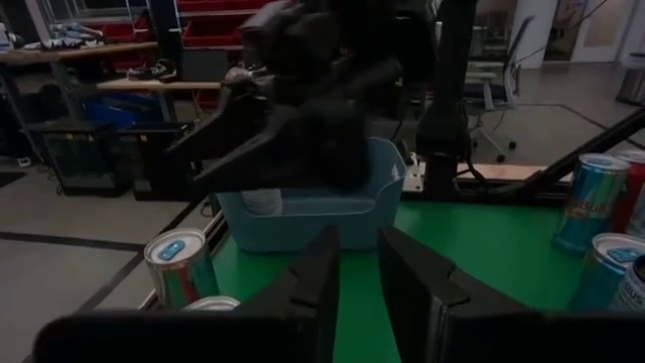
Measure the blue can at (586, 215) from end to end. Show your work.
Real span ≈ 13.8 cm
Opposite edges: (574, 254), (607, 155)
Span in pixels = √((607 − 574)² + (254 − 155)²) = 104 px
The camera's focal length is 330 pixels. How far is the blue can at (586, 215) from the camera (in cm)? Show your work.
Depth = focal length × real span ÷ span in pixels = 330 × 13.8 ÷ 104 = 43.8 cm
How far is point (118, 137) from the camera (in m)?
2.326
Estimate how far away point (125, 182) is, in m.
2.566
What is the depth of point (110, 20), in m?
3.899
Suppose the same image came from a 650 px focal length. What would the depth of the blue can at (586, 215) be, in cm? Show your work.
Depth = focal length × real span ÷ span in pixels = 650 × 13.8 ÷ 104 = 86.2 cm
